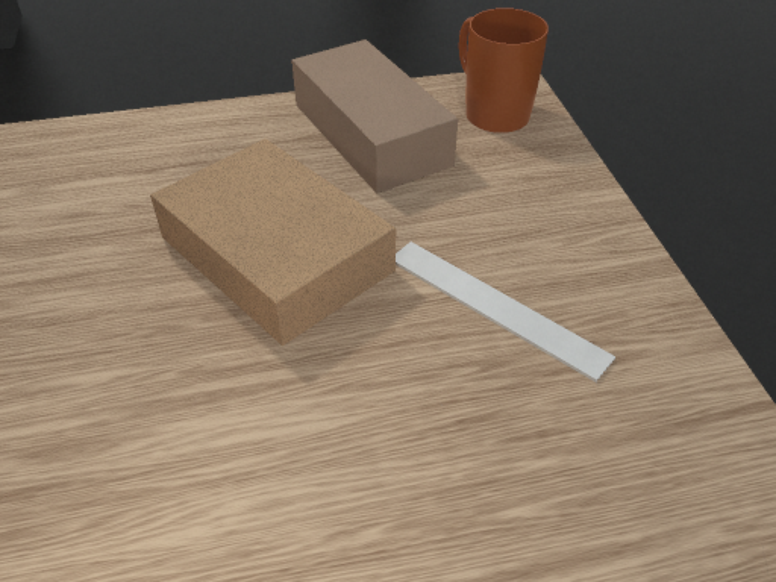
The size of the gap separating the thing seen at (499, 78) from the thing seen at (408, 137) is 6 cm.
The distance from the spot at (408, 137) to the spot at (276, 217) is 17 cm.
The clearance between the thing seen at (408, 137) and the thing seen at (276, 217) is 7 cm.
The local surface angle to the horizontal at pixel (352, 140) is 90°.
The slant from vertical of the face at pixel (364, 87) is 90°.
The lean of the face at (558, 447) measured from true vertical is 90°.
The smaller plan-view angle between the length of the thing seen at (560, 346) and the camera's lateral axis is 41°.
